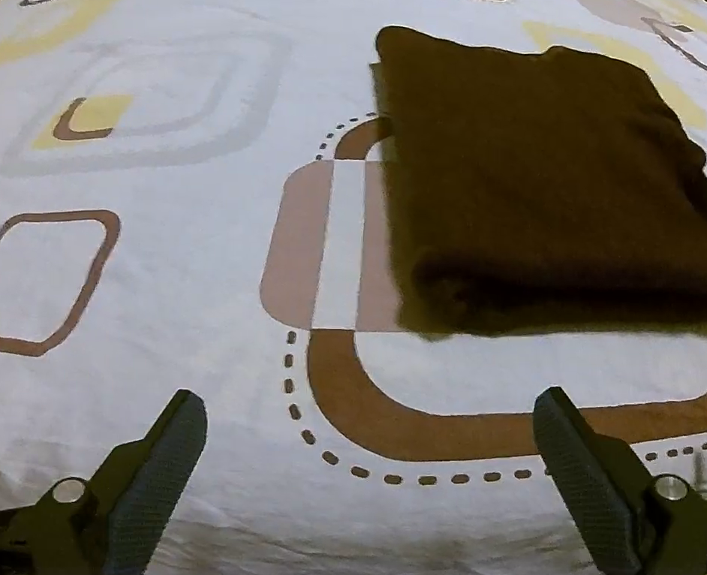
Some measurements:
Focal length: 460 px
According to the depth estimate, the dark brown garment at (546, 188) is 18.7 centimeters from the camera.
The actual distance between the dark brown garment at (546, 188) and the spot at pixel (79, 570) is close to 20.5 centimeters.
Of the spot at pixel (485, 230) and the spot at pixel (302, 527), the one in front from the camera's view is the spot at pixel (302, 527).
